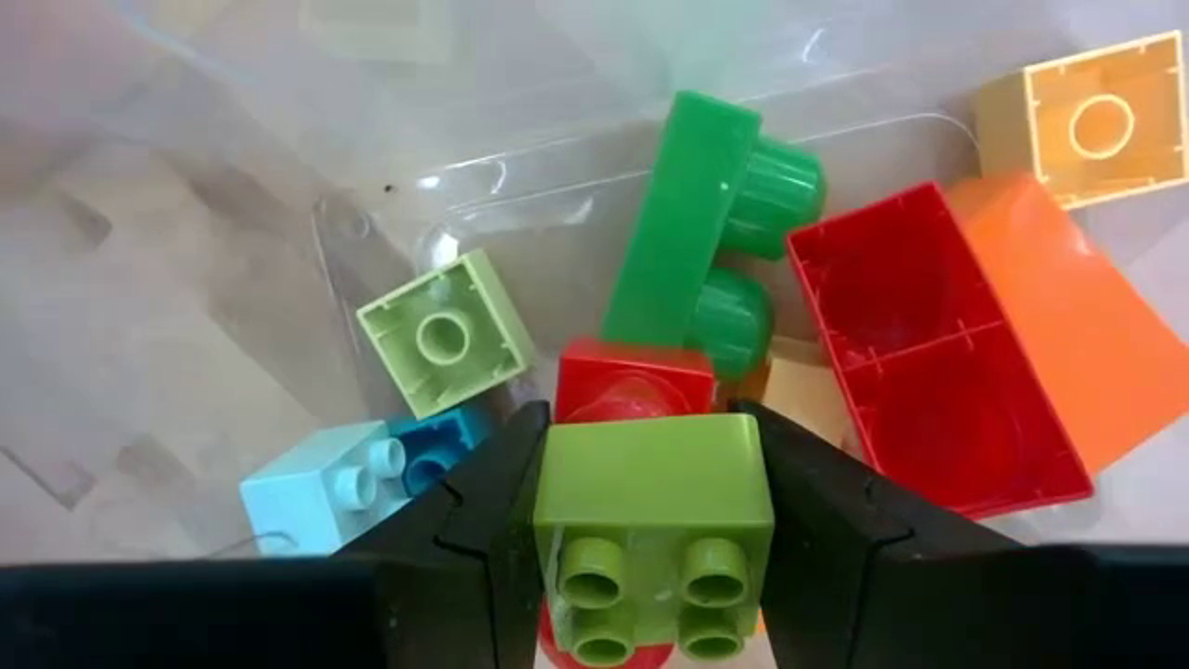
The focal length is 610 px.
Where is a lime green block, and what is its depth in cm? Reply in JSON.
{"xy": [651, 506], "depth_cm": 8.0}
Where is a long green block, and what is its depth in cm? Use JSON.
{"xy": [697, 231], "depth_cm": 13.1}
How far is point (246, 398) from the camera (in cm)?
18.4
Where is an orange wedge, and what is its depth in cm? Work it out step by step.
Position in the image: (1087, 344)
Opposite edges: (1011, 177), (1151, 433)
Apparent size = √((1151 - 1011)² + (433 - 177)²) = 292 px
Physical size ≈ 6.3 cm
Depth = focal length × physical size / apparent size = 610 × 6.3 / 292 = 13.2 cm
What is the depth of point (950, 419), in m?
0.12
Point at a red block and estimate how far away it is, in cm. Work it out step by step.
Position in the image: (929, 363)
Opposite edges: (850, 214), (999, 511)
Apparent size = √((999 - 850)² + (511 - 214)²) = 332 px
Physical size ≈ 6.4 cm
Depth = focal length × physical size / apparent size = 610 × 6.4 / 332 = 11.8 cm
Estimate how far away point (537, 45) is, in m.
0.16
